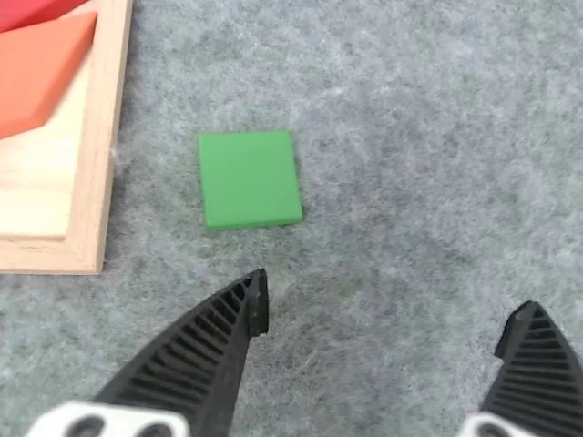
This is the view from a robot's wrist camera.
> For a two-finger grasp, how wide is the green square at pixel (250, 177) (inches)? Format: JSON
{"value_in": 1.4}
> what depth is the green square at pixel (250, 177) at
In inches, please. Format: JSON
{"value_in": 6.1}
